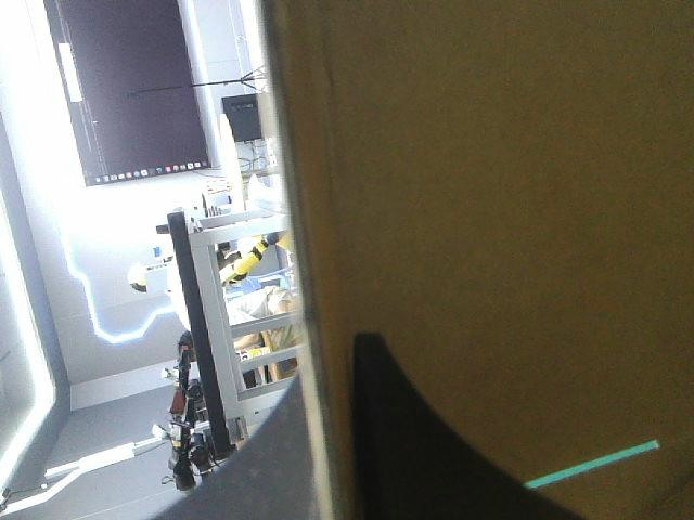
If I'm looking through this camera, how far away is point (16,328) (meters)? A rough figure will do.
Around 5.01 meters.

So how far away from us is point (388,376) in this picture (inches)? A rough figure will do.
Around 4 inches.

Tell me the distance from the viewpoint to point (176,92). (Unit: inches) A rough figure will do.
Around 216 inches.

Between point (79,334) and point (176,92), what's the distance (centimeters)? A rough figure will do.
Around 268 centimeters.

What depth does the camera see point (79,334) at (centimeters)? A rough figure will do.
Around 557 centimeters.

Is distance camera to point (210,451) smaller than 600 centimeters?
Yes.

